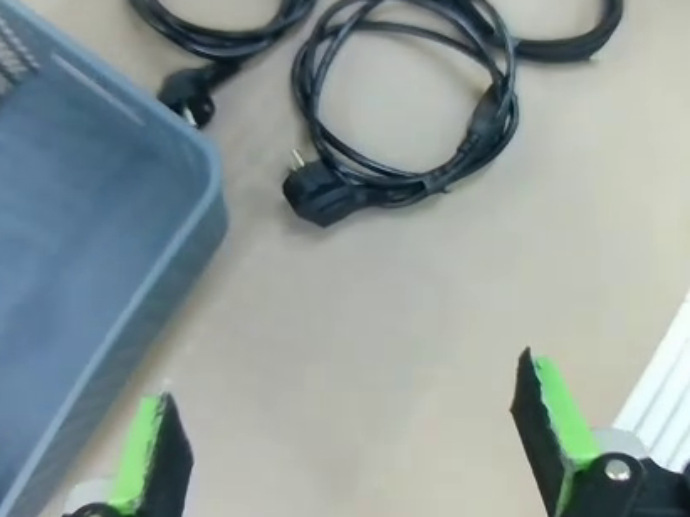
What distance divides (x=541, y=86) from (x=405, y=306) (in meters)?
0.194

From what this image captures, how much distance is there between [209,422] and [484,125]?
0.273 metres

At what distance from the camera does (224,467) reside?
0.386 m

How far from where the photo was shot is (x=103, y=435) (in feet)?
1.252

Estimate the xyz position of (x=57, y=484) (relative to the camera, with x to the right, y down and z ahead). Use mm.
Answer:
(-198, 156, 369)

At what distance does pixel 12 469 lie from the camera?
1.216ft

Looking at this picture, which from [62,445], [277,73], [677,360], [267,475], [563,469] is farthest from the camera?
[677,360]

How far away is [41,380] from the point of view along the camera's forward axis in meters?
0.380

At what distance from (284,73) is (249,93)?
0.029 meters

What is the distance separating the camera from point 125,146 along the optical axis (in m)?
0.401

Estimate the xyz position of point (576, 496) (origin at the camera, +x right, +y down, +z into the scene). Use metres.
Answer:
(0.038, 0.039, 0.090)

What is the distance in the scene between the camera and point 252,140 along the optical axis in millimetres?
410

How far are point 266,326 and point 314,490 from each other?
0.379 feet

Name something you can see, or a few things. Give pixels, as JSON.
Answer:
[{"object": "cables", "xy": [398, 106]}]

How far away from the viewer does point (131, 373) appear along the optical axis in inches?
15.05

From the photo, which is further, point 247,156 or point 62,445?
point 247,156

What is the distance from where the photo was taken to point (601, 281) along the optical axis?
0.416 m

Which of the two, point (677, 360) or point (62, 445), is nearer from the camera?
point (62, 445)
